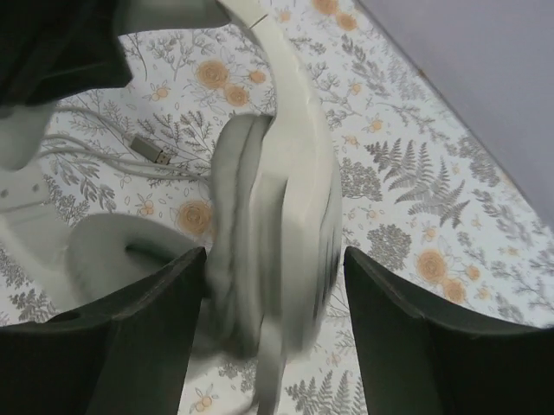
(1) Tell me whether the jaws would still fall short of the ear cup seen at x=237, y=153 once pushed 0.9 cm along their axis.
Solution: Yes.
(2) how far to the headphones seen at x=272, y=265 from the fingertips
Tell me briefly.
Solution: The headphones seen at x=272, y=265 is 2.7 cm away.
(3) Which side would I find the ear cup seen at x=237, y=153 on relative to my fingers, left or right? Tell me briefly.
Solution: The answer is left.
